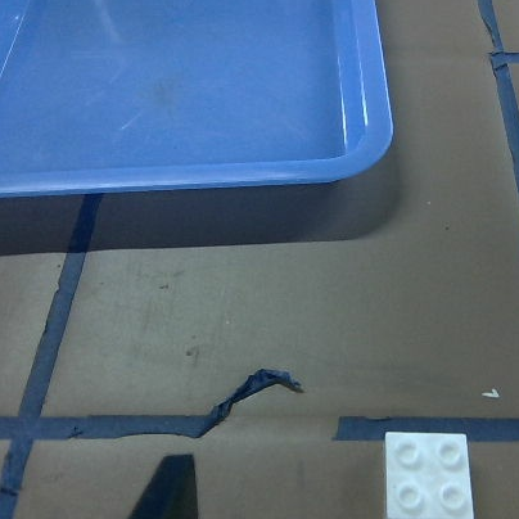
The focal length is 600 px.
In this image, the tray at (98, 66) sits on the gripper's left.
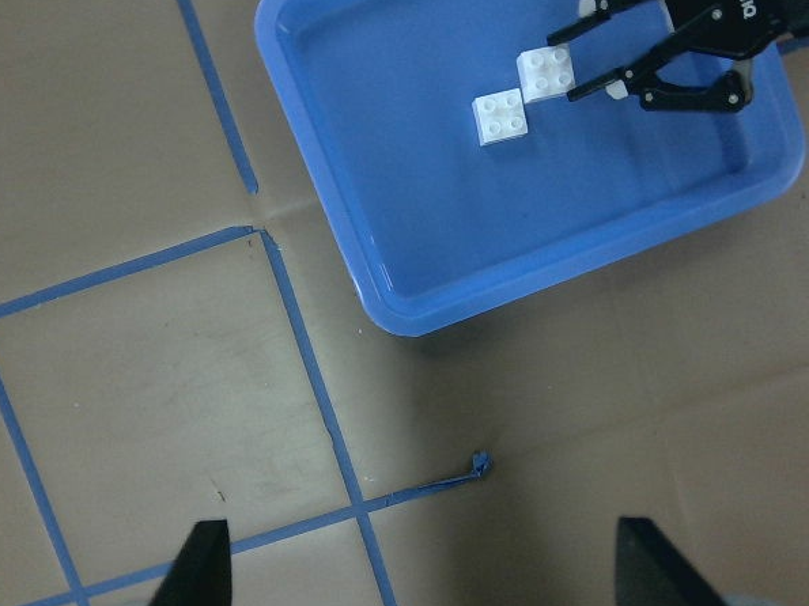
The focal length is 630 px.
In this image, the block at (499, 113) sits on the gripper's right.
